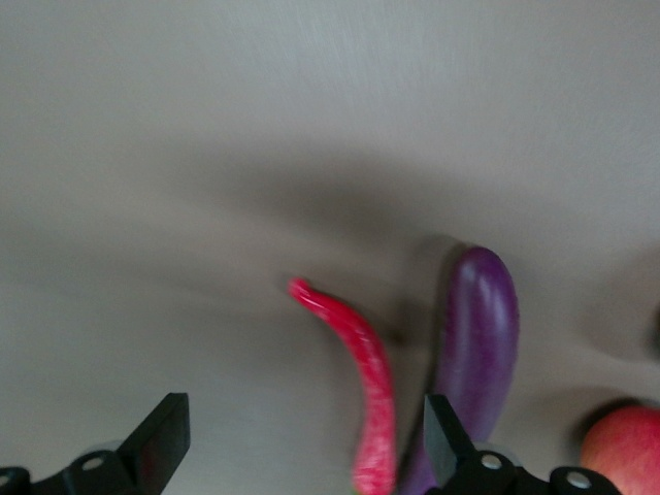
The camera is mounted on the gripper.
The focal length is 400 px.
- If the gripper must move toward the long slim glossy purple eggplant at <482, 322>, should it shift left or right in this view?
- right
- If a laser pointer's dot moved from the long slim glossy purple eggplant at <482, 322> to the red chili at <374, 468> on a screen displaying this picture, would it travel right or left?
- left
